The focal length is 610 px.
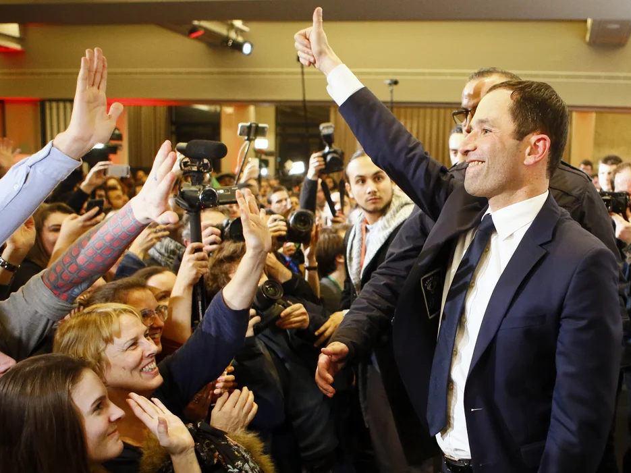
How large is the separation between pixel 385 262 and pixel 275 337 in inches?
18.7

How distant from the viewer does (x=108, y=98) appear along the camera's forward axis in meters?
7.90

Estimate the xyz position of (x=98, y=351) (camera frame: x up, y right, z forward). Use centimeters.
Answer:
(-27, -51, 143)

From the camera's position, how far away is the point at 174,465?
121 centimetres

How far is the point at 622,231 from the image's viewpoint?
2.53 m

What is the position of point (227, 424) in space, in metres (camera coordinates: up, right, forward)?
(-0.48, -0.23, 1.55)

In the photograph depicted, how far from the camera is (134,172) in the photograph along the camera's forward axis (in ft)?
31.3

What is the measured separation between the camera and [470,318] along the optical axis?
1.30 meters

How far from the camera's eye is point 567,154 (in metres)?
9.93

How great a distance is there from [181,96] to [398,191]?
635 centimetres

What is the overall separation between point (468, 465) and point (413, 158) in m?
0.69

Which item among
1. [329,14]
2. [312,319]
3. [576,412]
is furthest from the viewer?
[329,14]

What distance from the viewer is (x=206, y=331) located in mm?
1542

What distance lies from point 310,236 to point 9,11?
115 inches

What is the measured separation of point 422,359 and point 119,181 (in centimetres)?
501

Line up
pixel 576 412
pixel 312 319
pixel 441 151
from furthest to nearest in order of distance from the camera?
pixel 441 151
pixel 312 319
pixel 576 412

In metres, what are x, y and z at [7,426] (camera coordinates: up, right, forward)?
(-0.34, -0.54, 1.07)

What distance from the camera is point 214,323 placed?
1.53 m

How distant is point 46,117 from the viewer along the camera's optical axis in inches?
325

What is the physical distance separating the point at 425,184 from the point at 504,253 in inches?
10.9

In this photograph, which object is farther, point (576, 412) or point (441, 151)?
point (441, 151)

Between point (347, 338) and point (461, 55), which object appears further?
point (461, 55)
